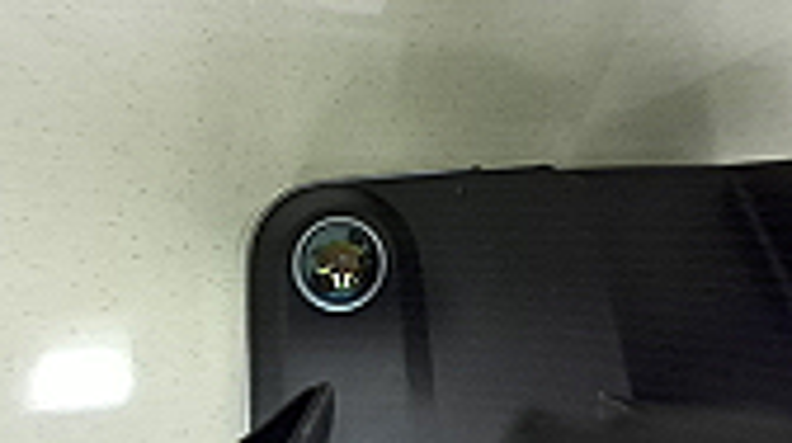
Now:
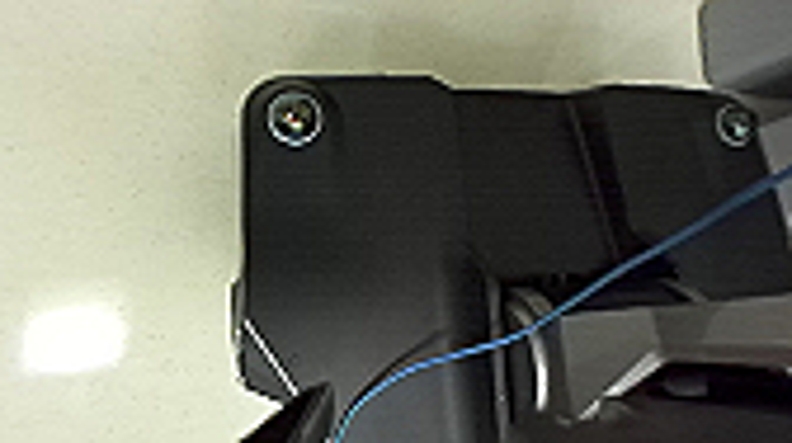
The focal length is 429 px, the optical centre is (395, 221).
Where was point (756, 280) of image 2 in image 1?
out of view
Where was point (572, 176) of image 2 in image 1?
[766, 303]
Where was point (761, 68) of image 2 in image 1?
out of view
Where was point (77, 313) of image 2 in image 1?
out of view
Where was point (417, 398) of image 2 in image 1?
out of view
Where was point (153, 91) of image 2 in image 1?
[132, 167]
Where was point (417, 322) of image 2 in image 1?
out of view
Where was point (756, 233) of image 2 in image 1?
out of view
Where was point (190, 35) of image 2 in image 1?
[181, 89]
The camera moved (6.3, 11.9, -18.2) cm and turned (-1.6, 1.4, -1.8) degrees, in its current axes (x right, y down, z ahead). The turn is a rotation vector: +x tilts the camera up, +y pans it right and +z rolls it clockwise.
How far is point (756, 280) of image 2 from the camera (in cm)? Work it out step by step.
Match in image 1: out of view, so can't triangulate
Estimated depth ≈ 51.3 cm
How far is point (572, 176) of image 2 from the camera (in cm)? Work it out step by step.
Match in image 1: (766, 303)
Lens distortion: small
With the camera's turn undone = (766, 303) rotated by (1.6, -1.4, 1.8) degrees = (744, 300)
Disparity in x = 744 - 572 = 172 px
Pixels from centre = 744 - 395 = 349 px
Depth = (focal length × move right - pixels from centre × move ahead) / disparity = (429 × 6.3 - 349 × (-18.2)) / 172 = (2702.7 - (-6351.8)) / 172 = 9054.5 / 172 = 52.6 cm
